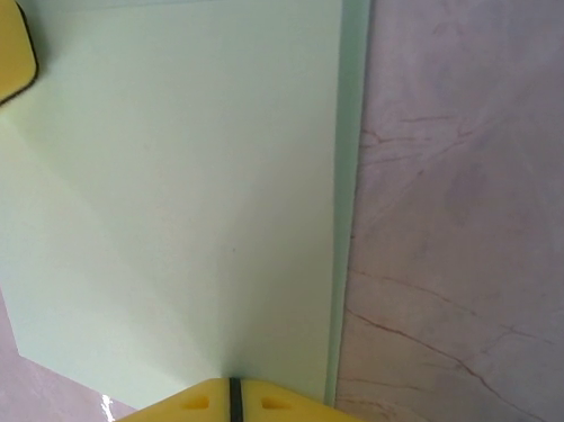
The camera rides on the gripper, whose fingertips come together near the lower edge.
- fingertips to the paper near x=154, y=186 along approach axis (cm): 1
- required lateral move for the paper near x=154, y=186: left
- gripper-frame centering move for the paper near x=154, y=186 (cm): left: 2, up: 4
